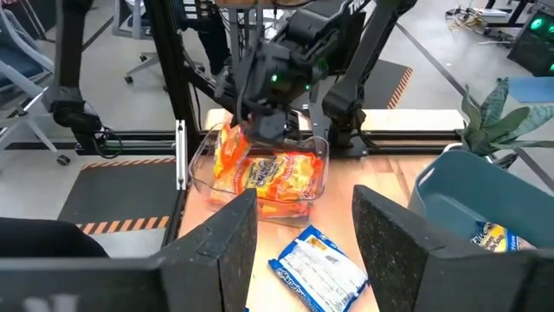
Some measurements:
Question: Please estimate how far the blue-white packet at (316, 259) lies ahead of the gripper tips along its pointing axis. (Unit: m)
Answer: Approximately 0.293 metres.

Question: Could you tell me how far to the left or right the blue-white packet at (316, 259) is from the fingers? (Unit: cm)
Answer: From here, 5.8 centimetres right.

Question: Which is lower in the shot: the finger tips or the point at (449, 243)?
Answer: The point at (449, 243) is lower in the shot.

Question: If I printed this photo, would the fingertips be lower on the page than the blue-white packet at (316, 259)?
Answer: No.

